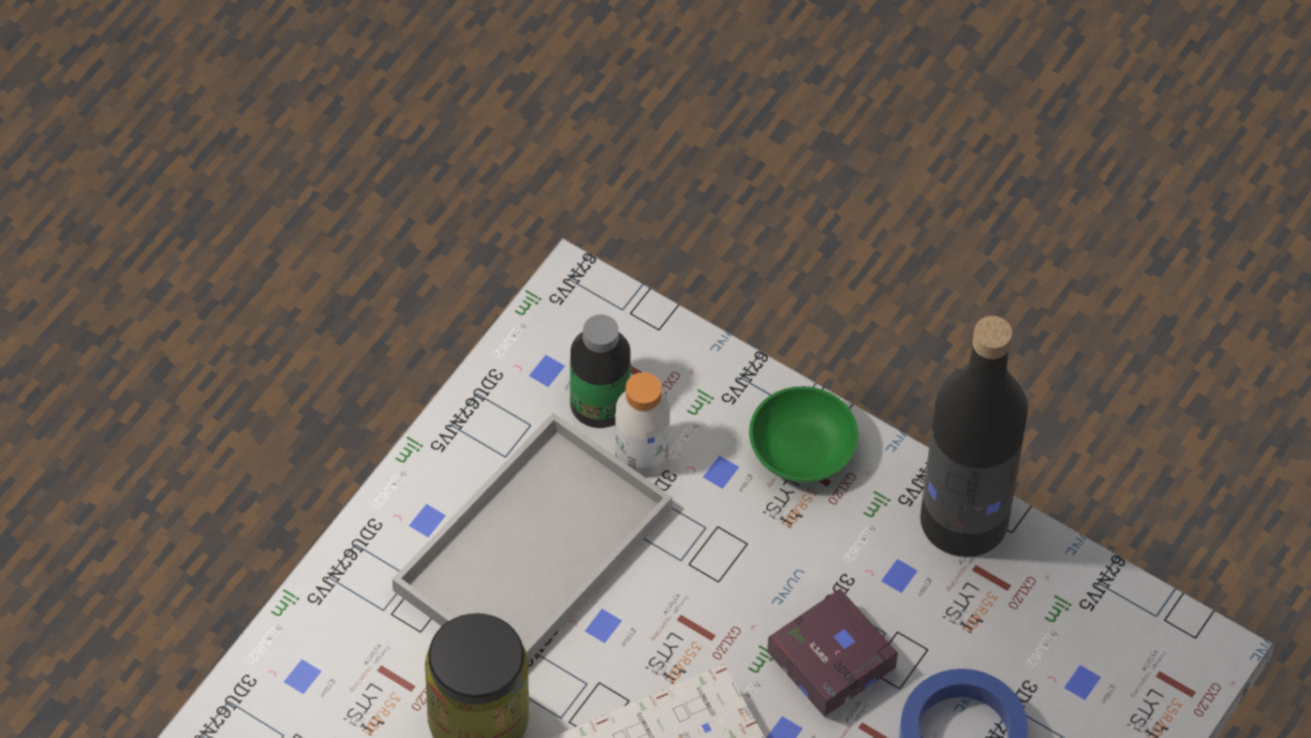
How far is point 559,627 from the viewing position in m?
3.85

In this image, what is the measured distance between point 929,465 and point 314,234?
1342mm

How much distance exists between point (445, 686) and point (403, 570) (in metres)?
0.18

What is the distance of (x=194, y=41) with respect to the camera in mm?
5129

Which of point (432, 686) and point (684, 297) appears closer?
point (432, 686)

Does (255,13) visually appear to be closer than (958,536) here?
No

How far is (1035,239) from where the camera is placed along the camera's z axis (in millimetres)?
5012

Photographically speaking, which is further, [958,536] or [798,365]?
[798,365]

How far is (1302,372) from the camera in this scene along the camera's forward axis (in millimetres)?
4929

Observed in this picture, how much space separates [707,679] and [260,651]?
376 mm

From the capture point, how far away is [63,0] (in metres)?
5.16

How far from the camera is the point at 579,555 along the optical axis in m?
3.88

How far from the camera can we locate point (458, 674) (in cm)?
369.7

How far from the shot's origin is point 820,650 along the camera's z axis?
381.0cm

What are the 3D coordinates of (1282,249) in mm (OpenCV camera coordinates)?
(686, -131, 5011)

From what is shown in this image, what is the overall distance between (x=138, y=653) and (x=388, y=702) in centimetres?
96.9

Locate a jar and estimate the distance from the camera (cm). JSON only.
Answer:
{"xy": [477, 679], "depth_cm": 369.5}

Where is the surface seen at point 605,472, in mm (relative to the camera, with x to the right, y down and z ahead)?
(-43, 89, 3924)
